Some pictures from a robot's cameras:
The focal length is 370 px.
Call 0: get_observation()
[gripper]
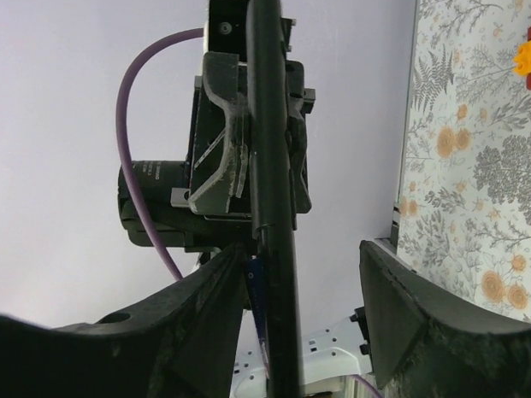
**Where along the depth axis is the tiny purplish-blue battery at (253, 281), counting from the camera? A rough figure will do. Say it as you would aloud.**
Twelve centimetres

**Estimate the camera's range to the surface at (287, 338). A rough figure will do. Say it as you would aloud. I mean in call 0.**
Eleven centimetres

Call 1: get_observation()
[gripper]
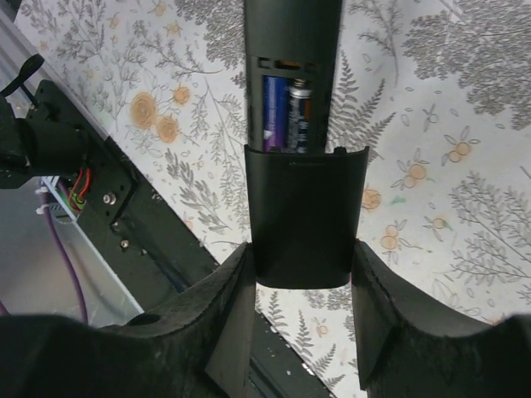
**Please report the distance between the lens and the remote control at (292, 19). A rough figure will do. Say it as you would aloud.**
Fourteen centimetres

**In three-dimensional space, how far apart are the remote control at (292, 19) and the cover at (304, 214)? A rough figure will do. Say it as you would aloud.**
Seven centimetres

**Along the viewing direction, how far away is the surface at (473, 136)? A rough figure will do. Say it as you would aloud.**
Twenty-five centimetres

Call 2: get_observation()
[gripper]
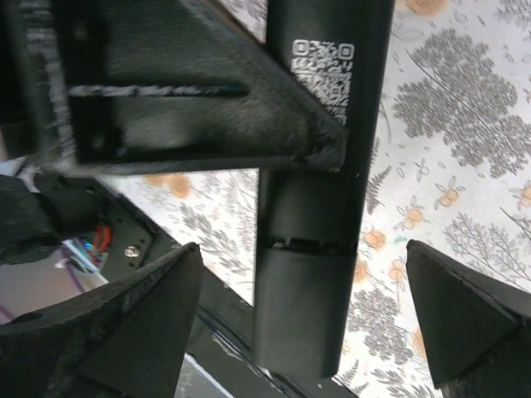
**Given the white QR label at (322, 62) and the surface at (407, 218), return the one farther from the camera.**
The surface at (407, 218)

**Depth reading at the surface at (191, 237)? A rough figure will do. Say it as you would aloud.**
Forty-four centimetres

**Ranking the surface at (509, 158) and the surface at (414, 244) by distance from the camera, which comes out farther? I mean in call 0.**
The surface at (414, 244)

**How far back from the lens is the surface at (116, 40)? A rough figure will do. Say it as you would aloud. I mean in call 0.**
Sixty-five centimetres

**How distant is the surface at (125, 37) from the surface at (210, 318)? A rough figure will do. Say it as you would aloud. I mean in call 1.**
Forty-two centimetres

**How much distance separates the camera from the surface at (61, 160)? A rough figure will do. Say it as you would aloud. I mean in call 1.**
Forty-three centimetres

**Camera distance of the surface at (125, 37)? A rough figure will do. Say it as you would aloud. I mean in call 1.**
Forty-two centimetres

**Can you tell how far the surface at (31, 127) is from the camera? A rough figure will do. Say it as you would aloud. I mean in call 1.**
Forty-one centimetres

